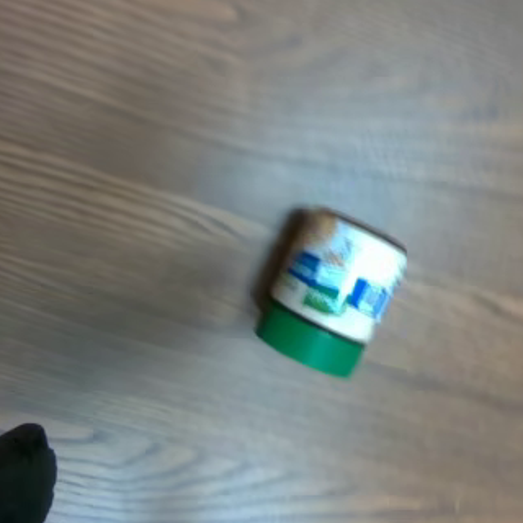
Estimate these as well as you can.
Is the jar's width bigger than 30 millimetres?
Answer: Yes.
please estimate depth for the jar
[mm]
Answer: 291
